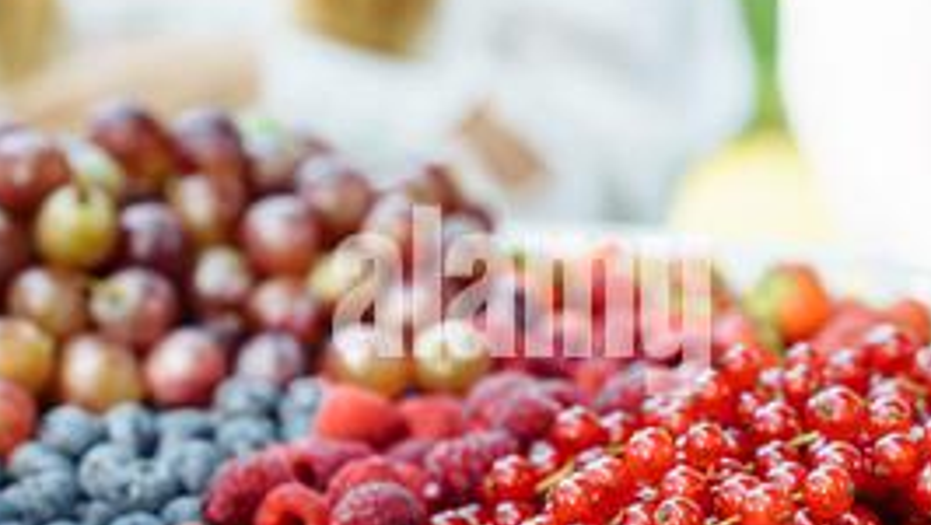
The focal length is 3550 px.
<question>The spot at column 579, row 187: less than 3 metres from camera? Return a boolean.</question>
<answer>True</answer>
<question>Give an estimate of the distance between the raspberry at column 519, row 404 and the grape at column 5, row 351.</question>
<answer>0.133 metres</answer>
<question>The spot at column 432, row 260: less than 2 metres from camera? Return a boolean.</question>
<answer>True</answer>
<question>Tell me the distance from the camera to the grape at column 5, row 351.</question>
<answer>0.829 metres</answer>
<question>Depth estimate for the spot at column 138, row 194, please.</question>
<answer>0.879 metres</answer>
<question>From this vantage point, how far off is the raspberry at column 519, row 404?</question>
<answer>0.773 metres</answer>
